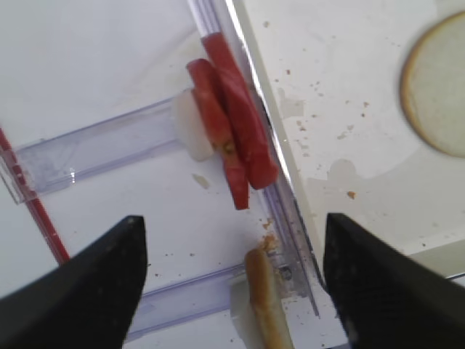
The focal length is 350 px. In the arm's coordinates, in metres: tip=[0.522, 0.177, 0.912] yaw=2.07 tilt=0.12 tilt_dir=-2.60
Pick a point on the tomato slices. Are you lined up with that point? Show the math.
Tomato slices: pixel (232, 145)
Where the gripper would land: (234, 171)
Offset right in the picture ≈ -0.001 m
Offset up in the picture ≈ 0.014 m
Picture right, in the arm's axes = (cos(yaw), sin(yaw)) = (cos(2.07), sin(2.07)) = (-0.479, 0.878)
Picture up, in the arm's axes = (-sin(yaw), cos(yaw)) = (-0.878, -0.479)
Move = offset right × picture right + offset up × picture up = -0.001 × (-0.479, 0.878) + 0.014 × (-0.878, -0.479) = (-0.012, -0.008) m
Target = tip + move = (0.522, 0.177) + (-0.012, -0.008) = (0.510, 0.169) m
Distance to move = √((-0.012)² + (-0.008)²) = 0.014 m
Lined up (within 0.02 m)? 0.014 < 0.02, so yes
